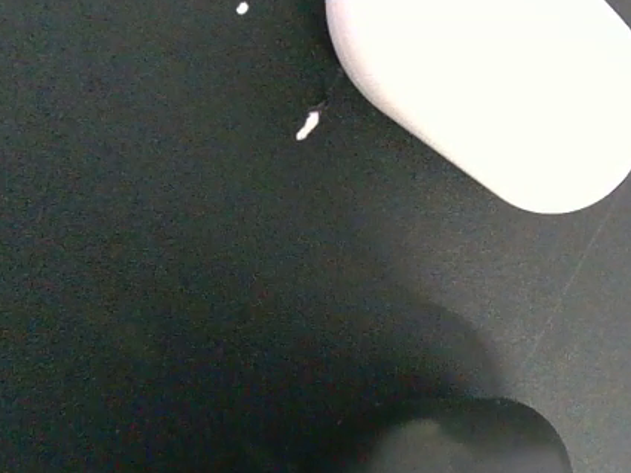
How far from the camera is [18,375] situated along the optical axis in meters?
0.096

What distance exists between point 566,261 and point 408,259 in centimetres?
4.1

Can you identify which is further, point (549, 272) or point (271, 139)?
point (549, 272)

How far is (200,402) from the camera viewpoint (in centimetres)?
10.6

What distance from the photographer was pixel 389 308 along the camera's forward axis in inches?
4.64

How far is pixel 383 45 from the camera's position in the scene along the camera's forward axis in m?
0.093

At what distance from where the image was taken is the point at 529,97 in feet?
0.333

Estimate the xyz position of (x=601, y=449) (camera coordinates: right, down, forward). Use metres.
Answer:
(0.068, 0.051, 0.146)

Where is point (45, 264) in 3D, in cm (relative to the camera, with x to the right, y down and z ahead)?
(-3.6, 0.4, 9.5)

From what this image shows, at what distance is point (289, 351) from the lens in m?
0.111

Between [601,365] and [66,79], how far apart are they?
0.122 m

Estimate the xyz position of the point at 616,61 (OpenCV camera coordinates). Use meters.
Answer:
(0.053, -0.031, 0.106)

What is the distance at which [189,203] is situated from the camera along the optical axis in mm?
102

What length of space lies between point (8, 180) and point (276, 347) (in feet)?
0.150

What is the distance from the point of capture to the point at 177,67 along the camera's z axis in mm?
98

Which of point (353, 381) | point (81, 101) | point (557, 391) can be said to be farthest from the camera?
point (557, 391)

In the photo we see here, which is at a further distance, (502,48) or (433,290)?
(433,290)

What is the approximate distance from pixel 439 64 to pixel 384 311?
4.6 centimetres

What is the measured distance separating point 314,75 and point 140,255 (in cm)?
3.9

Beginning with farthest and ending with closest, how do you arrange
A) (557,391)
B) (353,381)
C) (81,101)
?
(557,391)
(353,381)
(81,101)

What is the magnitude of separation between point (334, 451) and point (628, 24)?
109mm

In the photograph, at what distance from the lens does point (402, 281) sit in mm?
118

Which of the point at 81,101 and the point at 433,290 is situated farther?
the point at 433,290
